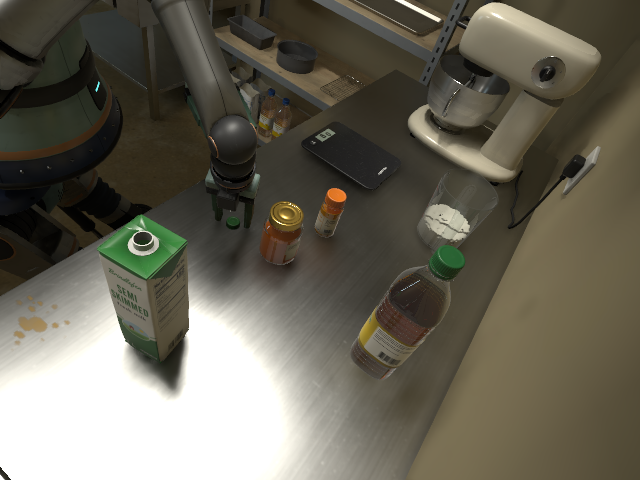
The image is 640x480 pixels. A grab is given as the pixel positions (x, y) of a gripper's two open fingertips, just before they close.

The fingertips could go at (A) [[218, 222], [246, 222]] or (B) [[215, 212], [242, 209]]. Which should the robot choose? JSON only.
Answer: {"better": "A", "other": "misses"}

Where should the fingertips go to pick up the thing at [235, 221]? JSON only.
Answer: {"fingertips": [[217, 226], [247, 221]]}

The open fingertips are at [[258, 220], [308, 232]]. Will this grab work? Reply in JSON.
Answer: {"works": true}

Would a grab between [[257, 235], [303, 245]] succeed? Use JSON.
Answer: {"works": false, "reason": "slips"}

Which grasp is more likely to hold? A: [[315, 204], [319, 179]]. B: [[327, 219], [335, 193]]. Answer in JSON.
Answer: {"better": "B", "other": "slips"}

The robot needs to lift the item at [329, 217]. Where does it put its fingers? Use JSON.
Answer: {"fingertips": [[317, 202], [347, 212]]}

